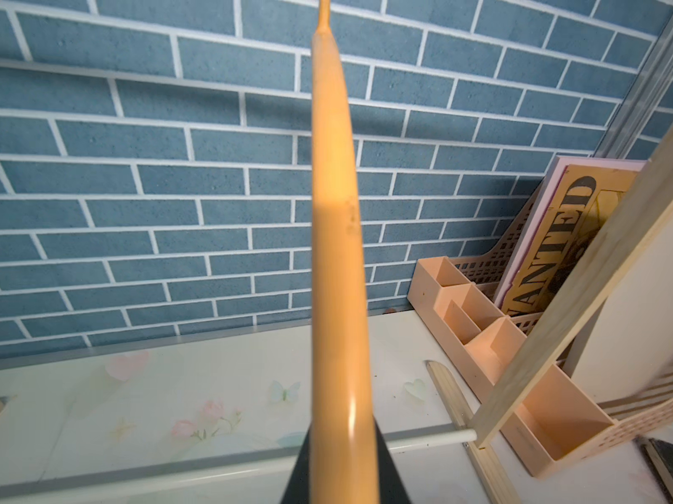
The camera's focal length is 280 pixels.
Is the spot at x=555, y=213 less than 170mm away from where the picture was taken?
No
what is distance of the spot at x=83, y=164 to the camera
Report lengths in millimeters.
328
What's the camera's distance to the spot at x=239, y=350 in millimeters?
455
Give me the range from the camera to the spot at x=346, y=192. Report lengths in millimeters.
68
